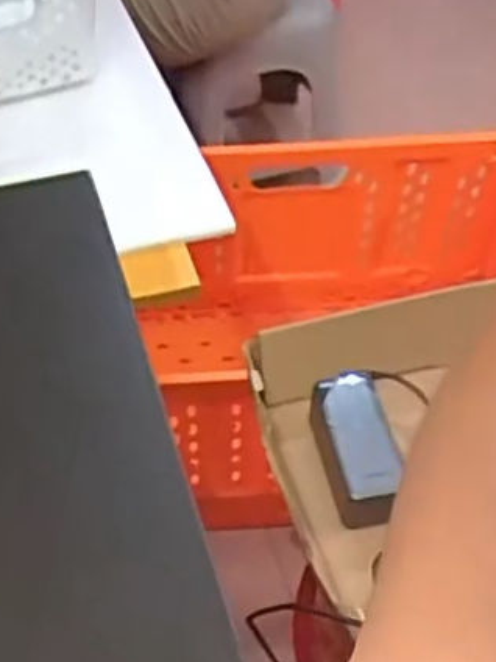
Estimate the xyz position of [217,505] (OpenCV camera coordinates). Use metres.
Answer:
(-0.039, 0.222, 1.138)

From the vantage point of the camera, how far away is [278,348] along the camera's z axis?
2.750 feet

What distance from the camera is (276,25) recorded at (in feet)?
4.773

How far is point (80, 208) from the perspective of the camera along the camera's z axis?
0.424 meters

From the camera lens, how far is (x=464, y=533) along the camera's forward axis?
22.0 cm

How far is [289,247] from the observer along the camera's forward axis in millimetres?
1391

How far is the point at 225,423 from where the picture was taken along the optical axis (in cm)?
103.8

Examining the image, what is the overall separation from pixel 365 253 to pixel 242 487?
45.8 centimetres

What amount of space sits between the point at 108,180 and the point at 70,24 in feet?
0.456

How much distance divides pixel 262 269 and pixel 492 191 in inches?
13.33

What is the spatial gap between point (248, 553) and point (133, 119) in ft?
1.862

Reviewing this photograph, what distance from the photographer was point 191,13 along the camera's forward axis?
127.1 centimetres

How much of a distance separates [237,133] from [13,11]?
1009 mm

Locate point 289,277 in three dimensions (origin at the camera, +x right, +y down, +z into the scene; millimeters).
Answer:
(61, -76, 1428)

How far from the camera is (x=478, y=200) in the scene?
1.341 meters

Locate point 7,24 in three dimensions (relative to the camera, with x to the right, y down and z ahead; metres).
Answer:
(-0.214, -0.264, 0.855)

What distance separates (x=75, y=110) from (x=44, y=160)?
0.168ft

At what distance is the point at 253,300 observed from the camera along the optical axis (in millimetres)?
1445
